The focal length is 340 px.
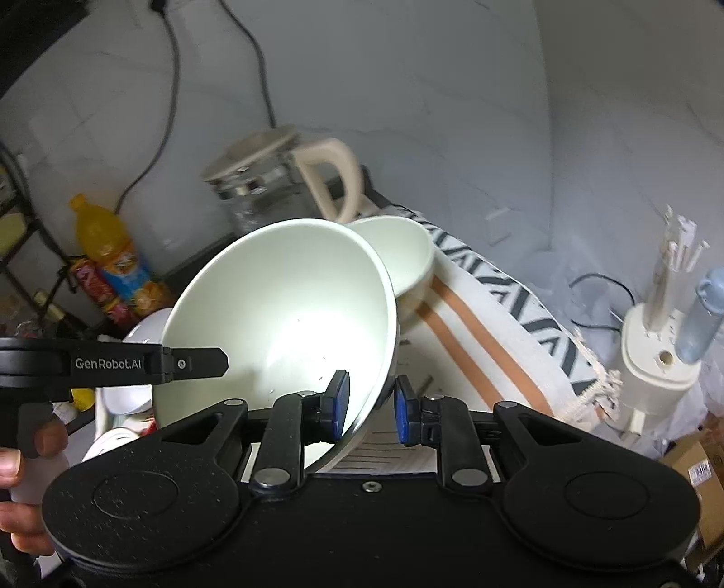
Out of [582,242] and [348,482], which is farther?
[582,242]

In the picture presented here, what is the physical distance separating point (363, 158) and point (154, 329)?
464 millimetres

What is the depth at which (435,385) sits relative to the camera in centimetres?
30.3

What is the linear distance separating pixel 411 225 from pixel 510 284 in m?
0.126

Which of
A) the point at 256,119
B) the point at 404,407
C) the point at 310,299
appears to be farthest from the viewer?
the point at 256,119

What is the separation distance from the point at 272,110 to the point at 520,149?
0.573m

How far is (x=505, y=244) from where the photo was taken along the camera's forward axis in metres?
0.859

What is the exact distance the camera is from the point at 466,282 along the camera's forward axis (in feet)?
1.199

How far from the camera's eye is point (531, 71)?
22.61 inches

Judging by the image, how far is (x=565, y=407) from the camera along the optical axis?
249 millimetres

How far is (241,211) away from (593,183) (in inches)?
31.87

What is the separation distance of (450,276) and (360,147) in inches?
12.62

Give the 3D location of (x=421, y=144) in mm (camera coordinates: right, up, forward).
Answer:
(97, 308, 601)

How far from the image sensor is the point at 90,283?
0.421 m

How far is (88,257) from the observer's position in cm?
40.4

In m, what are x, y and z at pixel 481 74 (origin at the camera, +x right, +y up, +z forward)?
(0.221, 0.464, 0.542)

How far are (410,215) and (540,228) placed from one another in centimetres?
58.3

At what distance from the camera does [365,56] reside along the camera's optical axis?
1.488ft

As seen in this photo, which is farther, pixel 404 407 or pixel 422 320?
pixel 422 320

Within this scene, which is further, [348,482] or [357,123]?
[357,123]

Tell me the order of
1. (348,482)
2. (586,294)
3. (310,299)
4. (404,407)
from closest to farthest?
1. (348,482)
2. (404,407)
3. (310,299)
4. (586,294)

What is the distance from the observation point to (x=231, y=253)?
0.191 metres

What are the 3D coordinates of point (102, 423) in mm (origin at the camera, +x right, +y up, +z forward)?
(-399, -178, 356)
